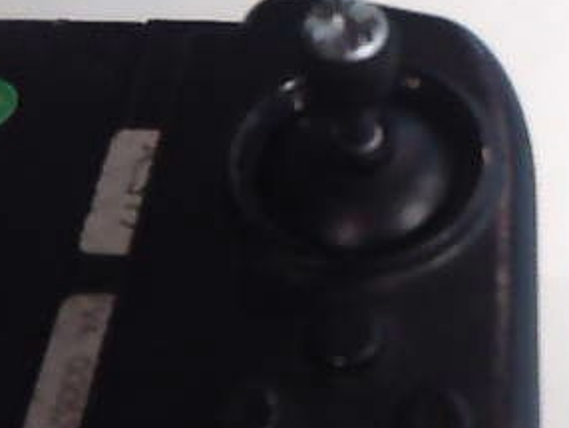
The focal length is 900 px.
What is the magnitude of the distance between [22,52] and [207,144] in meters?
0.041

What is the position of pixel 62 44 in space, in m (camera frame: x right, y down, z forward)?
(-0.030, -0.023, 0.134)

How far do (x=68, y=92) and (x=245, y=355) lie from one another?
0.056 metres

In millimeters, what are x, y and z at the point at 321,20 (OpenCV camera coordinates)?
(3, -18, 84)

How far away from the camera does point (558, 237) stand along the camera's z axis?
5.55 inches

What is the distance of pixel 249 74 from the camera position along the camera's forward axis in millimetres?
112

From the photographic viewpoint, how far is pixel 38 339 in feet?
0.351

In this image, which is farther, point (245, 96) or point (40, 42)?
point (40, 42)

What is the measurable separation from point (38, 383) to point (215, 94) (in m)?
0.039

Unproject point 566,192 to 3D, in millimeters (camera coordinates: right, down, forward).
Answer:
(46, -4, 145)

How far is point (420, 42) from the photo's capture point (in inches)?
4.27

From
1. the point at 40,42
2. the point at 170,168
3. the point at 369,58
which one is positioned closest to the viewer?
the point at 369,58

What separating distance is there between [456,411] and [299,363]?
0.053 feet

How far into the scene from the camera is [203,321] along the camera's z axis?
92mm

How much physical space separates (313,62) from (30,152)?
52 mm

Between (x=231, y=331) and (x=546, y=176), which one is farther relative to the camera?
(x=546, y=176)

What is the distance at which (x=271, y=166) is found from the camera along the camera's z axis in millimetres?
100

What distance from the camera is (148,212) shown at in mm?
103

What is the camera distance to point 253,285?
93 mm

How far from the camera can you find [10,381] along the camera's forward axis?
105 mm

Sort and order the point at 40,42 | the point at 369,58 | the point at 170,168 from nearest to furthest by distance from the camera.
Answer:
1. the point at 369,58
2. the point at 170,168
3. the point at 40,42
